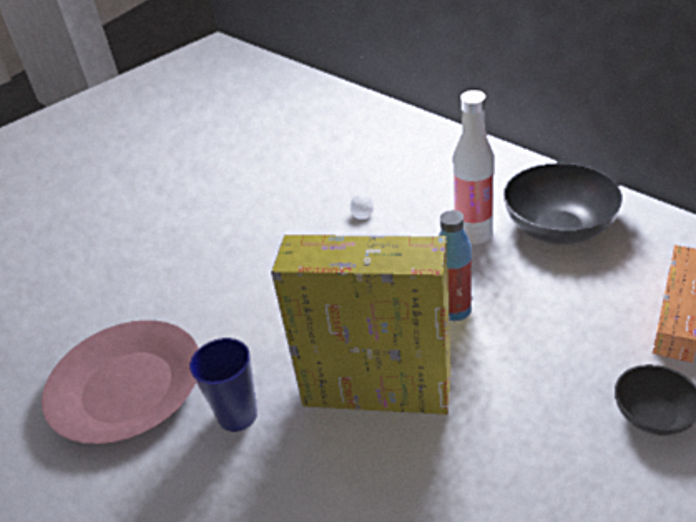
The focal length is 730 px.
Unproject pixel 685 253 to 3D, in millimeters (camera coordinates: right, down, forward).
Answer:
(451, -10, 981)

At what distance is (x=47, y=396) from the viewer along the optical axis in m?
0.938

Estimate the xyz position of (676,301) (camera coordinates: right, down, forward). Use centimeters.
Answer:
(41.0, 5.1, 91.6)

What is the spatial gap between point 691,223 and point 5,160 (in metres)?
1.257

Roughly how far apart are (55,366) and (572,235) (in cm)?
72.1

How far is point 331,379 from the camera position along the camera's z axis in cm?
86.3

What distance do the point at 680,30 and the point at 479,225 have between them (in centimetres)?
37.4

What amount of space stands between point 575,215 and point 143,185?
753 millimetres

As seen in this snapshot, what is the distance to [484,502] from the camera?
0.782 m

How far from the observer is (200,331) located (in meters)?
1.027

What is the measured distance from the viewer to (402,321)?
2.562ft

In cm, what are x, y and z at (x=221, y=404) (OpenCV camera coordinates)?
(-14.5, 16.5, 84.6)

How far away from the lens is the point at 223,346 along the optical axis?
0.873 metres

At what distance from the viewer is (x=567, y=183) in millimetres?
1145

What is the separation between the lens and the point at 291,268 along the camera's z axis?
2.504 ft

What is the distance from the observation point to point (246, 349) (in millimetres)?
850
